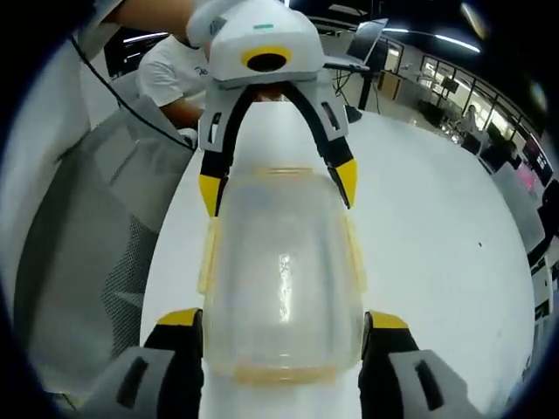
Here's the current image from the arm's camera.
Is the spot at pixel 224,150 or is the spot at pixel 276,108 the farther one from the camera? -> The spot at pixel 276,108, it's more distant.
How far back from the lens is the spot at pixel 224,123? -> Looks like 13.4 centimetres.
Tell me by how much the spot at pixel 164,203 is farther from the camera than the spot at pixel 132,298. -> About 8.8 centimetres further away.
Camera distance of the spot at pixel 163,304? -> I'd say 16.7 centimetres.
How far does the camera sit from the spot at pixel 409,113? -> The depth is 287.5 centimetres.
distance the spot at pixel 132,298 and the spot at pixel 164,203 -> approx 16.3 centimetres
